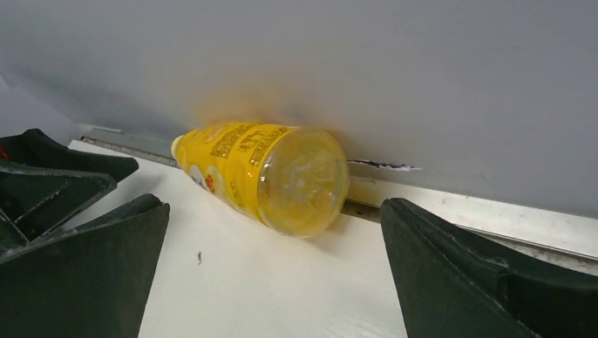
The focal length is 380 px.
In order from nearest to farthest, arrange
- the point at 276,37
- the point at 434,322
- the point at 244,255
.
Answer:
1. the point at 434,322
2. the point at 276,37
3. the point at 244,255

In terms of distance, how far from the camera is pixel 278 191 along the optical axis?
22.5cm

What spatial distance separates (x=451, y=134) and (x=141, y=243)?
0.471 feet

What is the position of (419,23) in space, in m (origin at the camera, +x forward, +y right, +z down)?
(0.130, 0.042, -0.050)

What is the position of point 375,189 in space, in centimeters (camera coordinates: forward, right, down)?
(26.9, 5.3, 1.4)

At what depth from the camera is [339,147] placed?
238 millimetres

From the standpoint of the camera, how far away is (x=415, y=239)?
0.117 metres

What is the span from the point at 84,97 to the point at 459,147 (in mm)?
486

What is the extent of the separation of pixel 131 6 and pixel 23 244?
209mm

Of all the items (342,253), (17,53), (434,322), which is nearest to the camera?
(434,322)

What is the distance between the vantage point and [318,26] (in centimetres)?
15.7

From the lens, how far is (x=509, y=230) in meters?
0.209

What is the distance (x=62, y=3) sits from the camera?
25.9 cm

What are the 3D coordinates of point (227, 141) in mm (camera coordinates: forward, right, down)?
(256, -50, -19)

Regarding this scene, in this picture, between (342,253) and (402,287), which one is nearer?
(402,287)

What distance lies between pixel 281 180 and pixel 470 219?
11.2 centimetres

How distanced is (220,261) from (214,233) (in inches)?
1.23

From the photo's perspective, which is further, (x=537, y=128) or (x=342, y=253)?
(x=342, y=253)

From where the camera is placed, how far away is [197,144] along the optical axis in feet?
0.967

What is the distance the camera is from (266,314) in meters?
0.251

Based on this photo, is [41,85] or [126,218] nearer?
[126,218]

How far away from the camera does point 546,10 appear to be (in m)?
0.106
